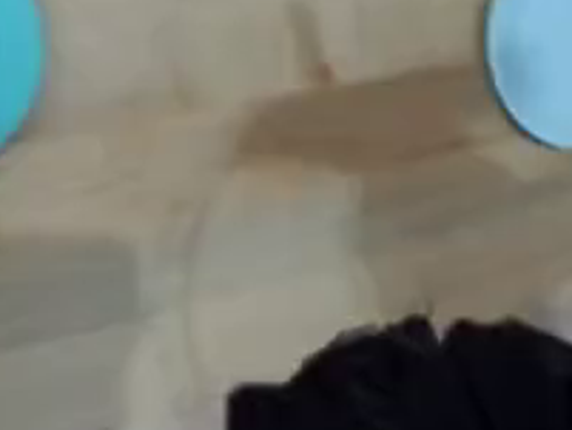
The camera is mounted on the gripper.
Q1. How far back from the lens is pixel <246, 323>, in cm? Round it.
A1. 50 cm

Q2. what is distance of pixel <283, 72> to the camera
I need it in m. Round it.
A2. 0.51 m

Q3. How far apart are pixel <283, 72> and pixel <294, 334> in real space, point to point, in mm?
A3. 129 mm

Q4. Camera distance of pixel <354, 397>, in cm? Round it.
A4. 17 cm

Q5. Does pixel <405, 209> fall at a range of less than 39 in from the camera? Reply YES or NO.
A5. YES

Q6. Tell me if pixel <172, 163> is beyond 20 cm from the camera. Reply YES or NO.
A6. YES

